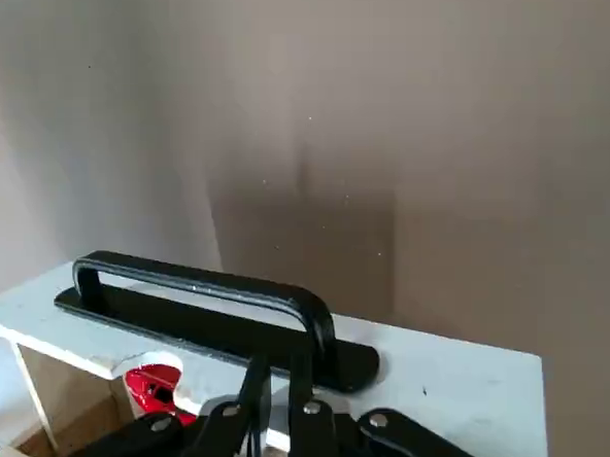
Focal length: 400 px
The black handle at pixel x=205, y=283 and the point at x=501, y=433: which of them is farther from the lens?
black handle at pixel x=205, y=283

What's the length of the vector from the black handle at pixel x=205, y=283 to the point at x=408, y=292, in m? Just the number.
0.190

Please compare the point at x=20, y=301 and the point at x=430, y=342 and say which is nearer to the camera.
point at x=430, y=342

Depth of the point at x=590, y=381 from the viewer, in m? Just the number.
0.282

What is the depth value of the point at x=14, y=245, in m? Just the number.
0.597

Verify: the point at x=408, y=292 has smaller depth from the camera than the point at x=478, y=224. (yes/no)
no

